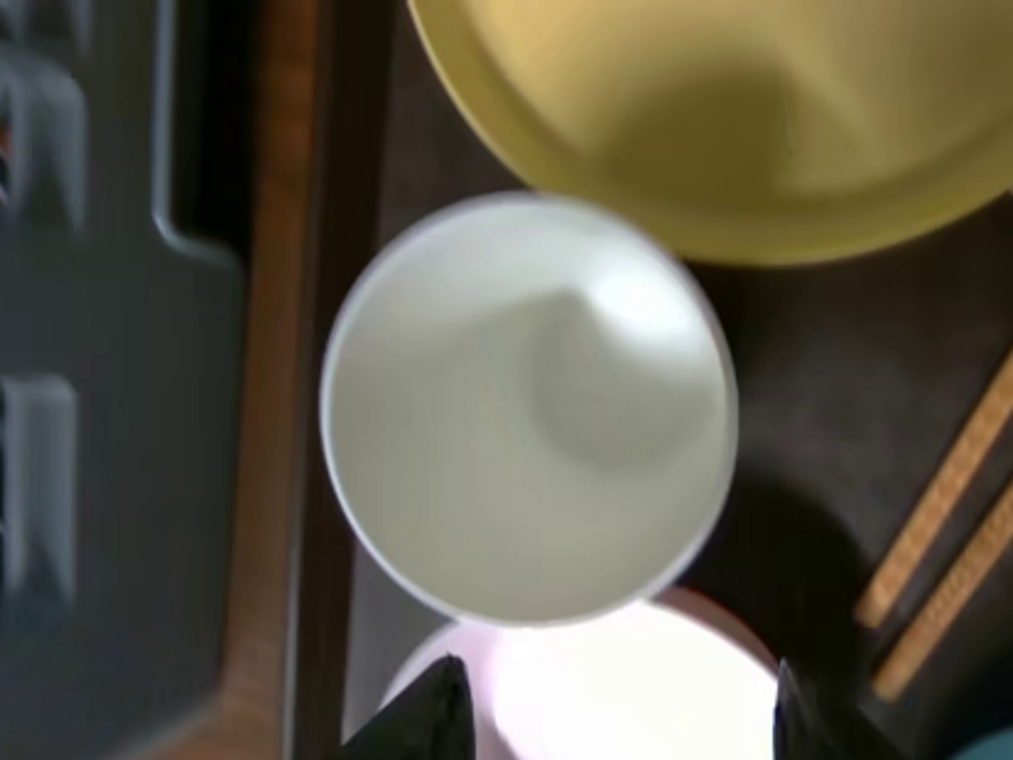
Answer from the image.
How broad is the small white cup? Answer in inches. A rough figure will do.
3 in.
